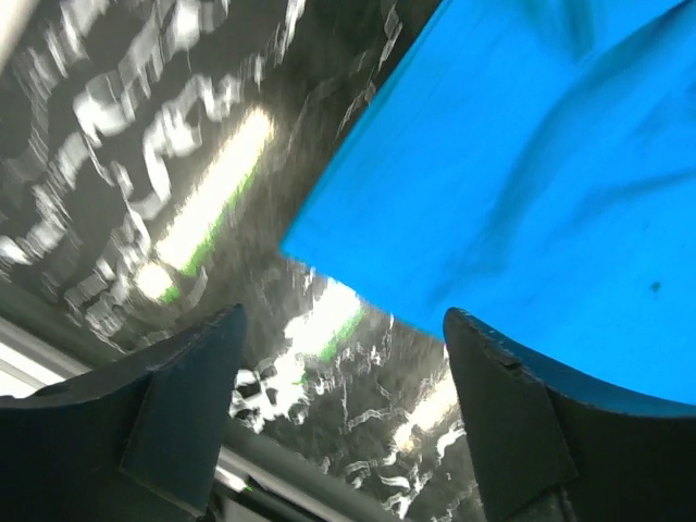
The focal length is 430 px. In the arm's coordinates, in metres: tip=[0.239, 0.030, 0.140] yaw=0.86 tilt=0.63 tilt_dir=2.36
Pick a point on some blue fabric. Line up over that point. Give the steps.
Blue fabric: pixel (511, 185)
Where the gripper would land: (335, 247)
Error right in the picture ~ 0.112 m
Error up in the picture ~ 0.041 m
Picture right, in the arm's axes = (cos(yaw), sin(yaw)) = (cos(0.86), sin(0.86)) = (0.652, 0.758)
Picture up, in the arm's axes = (-sin(yaw), cos(yaw)) = (-0.758, 0.652)
Move = error right * picture right + error up * picture up = 0.112 * (0.652, 0.758) + 0.041 * (-0.758, 0.652) = (0.042, 0.112) m
New position = tip + move = (0.239, 0.030) + (0.042, 0.112) = (0.281, 0.142) m
Length of the move = sqrt(0.042**2 + 0.112**2) = 0.120 m
Lined up before moving (within 0.02 m)? 0.120 >= 0.02, so no
